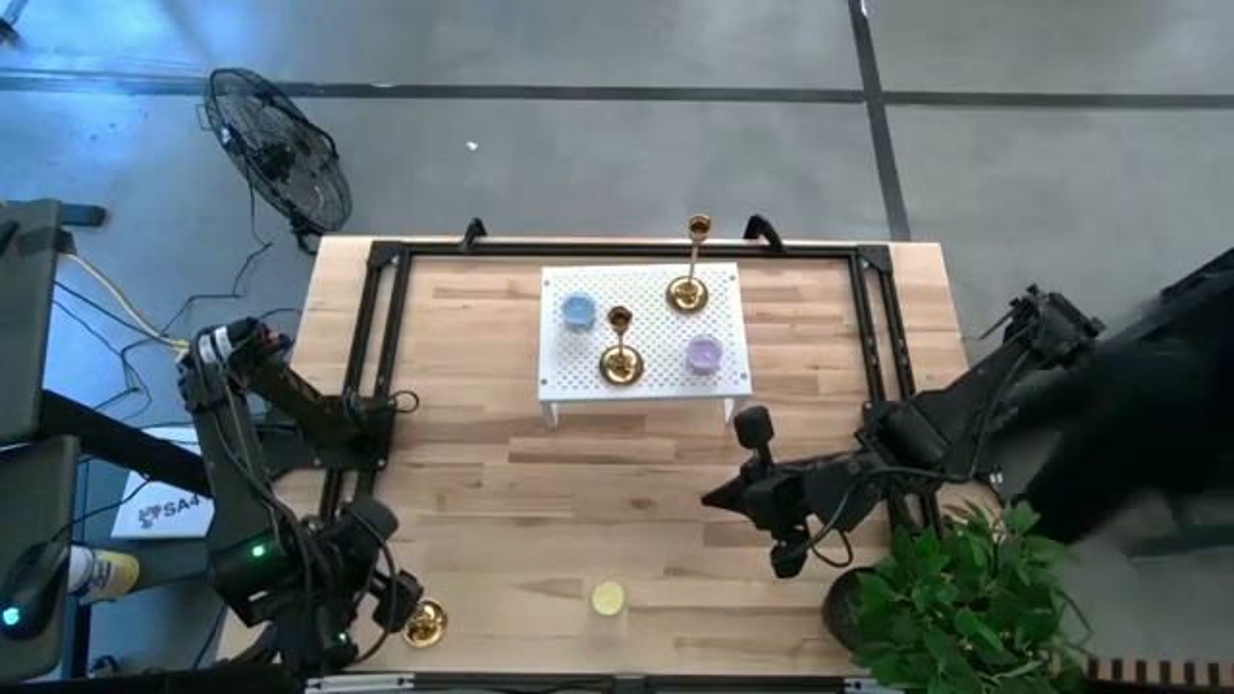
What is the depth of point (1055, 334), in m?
0.631
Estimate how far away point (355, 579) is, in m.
0.676
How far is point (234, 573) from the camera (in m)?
0.532
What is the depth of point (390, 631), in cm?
66.7
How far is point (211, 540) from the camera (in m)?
0.544
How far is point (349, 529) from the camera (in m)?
0.691
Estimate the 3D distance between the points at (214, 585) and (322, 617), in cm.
10.1
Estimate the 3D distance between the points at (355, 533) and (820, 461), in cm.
51.9
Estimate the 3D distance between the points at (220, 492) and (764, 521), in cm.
51.9
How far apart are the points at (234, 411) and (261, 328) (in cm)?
12.9
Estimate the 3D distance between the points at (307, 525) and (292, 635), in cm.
18.7
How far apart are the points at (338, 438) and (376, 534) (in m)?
0.277
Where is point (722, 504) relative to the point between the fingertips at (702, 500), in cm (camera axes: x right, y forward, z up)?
1.9, -2.1, 0.1
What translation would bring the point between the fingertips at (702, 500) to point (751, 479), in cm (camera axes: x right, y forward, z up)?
4.7, -5.1, 3.6
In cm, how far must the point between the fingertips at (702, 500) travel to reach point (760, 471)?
9.4
